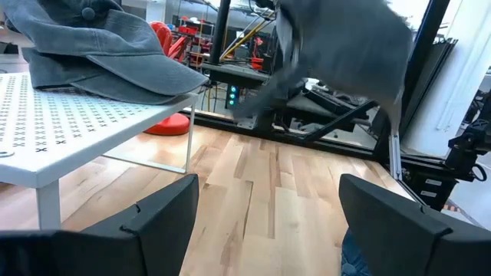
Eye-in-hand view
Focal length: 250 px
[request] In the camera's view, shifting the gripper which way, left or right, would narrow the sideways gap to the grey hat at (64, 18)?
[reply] Left
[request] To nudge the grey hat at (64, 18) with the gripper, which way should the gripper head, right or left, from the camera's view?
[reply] Left
